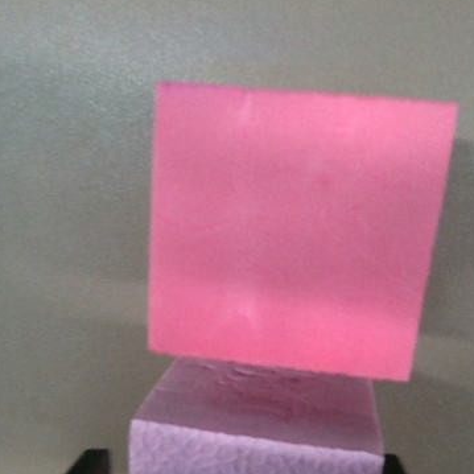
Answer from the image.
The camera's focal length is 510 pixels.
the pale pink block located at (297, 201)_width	5.9 cm
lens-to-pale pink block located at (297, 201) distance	10.6 cm
